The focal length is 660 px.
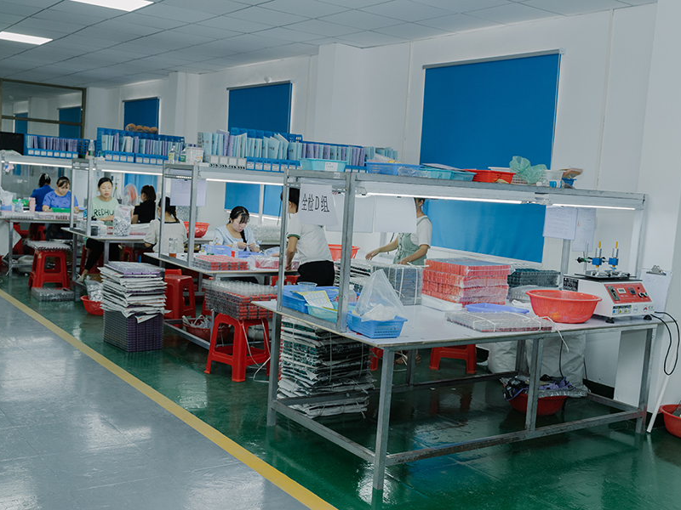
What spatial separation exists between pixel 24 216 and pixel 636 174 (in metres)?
7.55

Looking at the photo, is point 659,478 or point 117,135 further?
point 117,135

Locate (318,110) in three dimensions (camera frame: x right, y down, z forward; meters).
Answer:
(-0.28, -1.89, 8.65)

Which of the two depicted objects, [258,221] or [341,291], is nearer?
[341,291]

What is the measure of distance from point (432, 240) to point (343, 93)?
236 centimetres

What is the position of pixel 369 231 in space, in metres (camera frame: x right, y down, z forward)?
(0.16, -0.13, 3.73)

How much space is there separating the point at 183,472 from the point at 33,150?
7.85 metres

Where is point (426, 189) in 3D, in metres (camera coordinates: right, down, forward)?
(0.48, -0.37, 3.71)

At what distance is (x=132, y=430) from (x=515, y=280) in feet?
10.2

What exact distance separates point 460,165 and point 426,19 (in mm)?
1573

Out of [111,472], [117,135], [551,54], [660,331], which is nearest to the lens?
[111,472]

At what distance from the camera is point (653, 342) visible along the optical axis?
4984mm

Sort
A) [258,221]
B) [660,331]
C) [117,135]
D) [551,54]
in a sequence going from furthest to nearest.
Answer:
[258,221]
[117,135]
[551,54]
[660,331]

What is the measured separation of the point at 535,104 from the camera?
21.3ft

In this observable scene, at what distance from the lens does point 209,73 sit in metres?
11.6

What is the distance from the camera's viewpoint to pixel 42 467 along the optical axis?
11.4 feet

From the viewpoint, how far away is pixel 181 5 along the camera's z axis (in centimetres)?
694

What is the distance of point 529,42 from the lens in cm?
663

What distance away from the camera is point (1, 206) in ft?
30.1

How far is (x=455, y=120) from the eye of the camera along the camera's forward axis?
289 inches

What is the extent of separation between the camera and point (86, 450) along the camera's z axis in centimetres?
374

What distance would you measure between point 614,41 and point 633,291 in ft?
8.27

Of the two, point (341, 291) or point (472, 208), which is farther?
point (472, 208)
